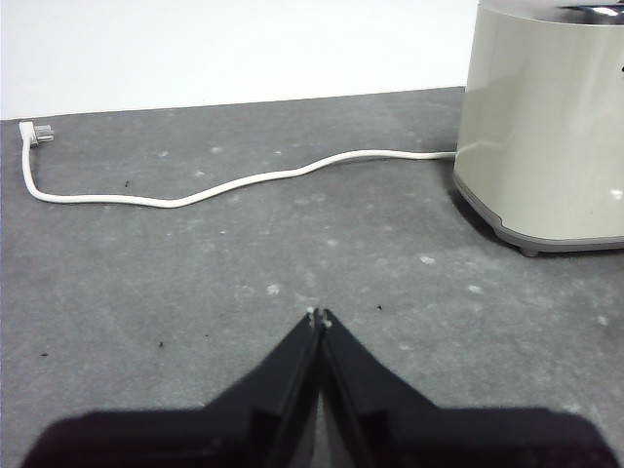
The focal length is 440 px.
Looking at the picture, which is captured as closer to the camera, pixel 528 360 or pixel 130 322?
pixel 528 360

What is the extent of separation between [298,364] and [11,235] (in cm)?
41.6

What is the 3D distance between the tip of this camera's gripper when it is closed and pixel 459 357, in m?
0.17

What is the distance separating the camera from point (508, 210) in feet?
1.12

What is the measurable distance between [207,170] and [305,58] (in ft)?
1.05

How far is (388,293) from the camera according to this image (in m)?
0.32

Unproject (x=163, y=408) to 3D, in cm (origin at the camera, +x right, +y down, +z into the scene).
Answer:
(-8.7, 9.7, 24.7)

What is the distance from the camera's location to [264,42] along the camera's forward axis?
2.300ft

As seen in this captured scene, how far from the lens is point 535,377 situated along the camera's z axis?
0.26 m

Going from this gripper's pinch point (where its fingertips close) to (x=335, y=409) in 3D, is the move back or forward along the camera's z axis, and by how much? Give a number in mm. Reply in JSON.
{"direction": "back", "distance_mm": 36}

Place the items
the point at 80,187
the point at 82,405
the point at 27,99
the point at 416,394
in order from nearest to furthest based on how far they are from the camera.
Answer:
1. the point at 416,394
2. the point at 82,405
3. the point at 80,187
4. the point at 27,99

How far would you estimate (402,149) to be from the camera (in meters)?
0.55

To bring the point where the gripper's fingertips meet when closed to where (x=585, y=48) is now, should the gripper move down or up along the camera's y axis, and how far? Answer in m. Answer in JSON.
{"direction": "up", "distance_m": 0.137}

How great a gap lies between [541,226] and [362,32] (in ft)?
1.69

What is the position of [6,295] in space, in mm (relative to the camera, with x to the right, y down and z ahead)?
(-235, 46, 334)

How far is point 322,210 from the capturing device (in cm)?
42.8

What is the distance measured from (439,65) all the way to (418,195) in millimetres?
434

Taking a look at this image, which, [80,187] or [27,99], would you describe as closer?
[80,187]

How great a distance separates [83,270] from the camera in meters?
0.36

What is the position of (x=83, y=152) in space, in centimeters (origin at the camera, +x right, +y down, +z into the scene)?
(-30.0, -10.4, 56.7)

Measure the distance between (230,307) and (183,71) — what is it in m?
0.52

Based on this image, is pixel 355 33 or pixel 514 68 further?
pixel 355 33

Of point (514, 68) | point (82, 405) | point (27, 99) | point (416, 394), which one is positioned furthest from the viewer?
point (27, 99)

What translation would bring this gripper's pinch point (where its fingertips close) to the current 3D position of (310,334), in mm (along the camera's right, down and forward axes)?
(-2, -2, -21)

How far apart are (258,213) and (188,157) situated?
0.17 metres

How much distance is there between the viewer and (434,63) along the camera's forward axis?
77.7 cm

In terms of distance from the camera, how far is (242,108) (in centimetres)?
70.8
